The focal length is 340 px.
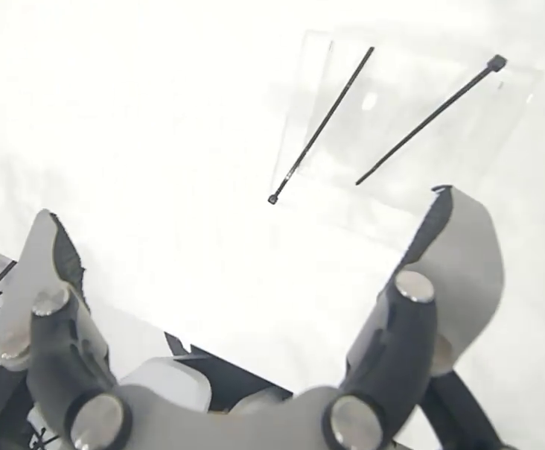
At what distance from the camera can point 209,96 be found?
0.751 ft

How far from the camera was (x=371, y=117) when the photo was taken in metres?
0.188

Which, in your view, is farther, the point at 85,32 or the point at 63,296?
the point at 85,32

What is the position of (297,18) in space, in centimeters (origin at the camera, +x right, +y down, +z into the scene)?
(1.4, -12.0, 17.9)

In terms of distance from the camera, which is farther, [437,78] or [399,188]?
[399,188]

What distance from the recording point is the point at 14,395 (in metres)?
0.078

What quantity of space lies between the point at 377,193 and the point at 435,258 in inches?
5.07

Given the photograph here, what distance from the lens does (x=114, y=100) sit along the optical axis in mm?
270

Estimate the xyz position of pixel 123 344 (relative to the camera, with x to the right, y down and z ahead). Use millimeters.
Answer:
(-826, 645, 1875)

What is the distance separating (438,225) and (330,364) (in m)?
0.236

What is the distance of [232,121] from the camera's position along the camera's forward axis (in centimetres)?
23.1

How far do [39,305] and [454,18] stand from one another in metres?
0.199

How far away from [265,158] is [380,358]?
17.9 cm

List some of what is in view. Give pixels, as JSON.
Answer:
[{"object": "clear sheet", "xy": [501, 118]}]

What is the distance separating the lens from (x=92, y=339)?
3.27 inches

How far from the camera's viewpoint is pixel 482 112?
0.165 m

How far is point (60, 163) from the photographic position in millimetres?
348

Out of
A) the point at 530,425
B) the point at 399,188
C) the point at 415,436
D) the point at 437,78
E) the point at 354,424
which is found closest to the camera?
the point at 354,424
